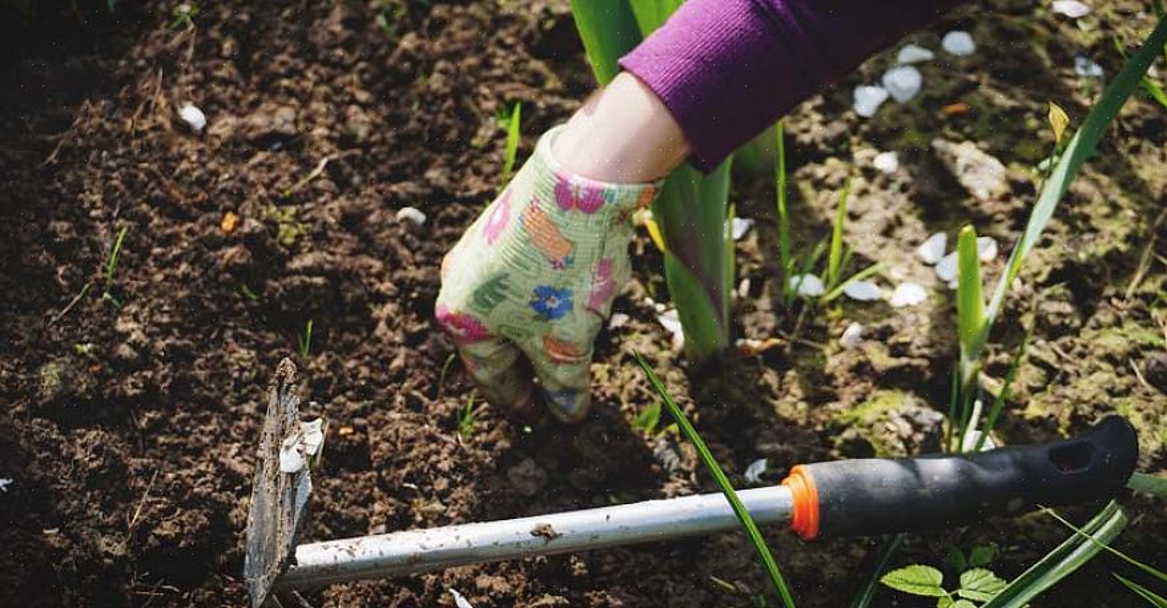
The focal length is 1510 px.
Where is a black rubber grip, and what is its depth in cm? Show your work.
Location: (972, 483)
Edges: (820, 504), (1137, 459)
Apparent span = √((1137 - 820)² + (504 - 459)²) = 320 px
Real span ≈ 13.6 cm
Distance from the camera = focal length × real span / apparent span = 1510 × 13.6 / 320 = 64.2 cm
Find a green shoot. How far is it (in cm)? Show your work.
Location: (837, 238)
Edges: (829, 289), (848, 177)
Apparent span = √((848 - 829)² + (289 - 177)²) = 114 px
Real span ≈ 5.5 cm
Distance from the camera = focal length × real span / apparent span = 1510 × 5.5 / 114 = 72.9 cm
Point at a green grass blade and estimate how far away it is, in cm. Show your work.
Location: (969, 305)
Edges: (968, 226), (969, 386)
Apparent span = √((969 - 968)² + (386 - 226)²) = 160 px
Real span ≈ 7.0 cm
Distance from the camera = focal length × real span / apparent span = 1510 × 7.0 / 160 = 66.1 cm
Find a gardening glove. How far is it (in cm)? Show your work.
Location: (539, 285)
Edges: (502, 407), (558, 128)
Apparent span = √((558 - 502)² + (407 - 128)²) = 285 px
Real span ≈ 12.6 cm
Distance from the camera = focal length × real span / apparent span = 1510 × 12.6 / 285 = 66.8 cm
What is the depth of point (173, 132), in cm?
78.3
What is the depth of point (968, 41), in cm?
83.6
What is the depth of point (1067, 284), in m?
0.76
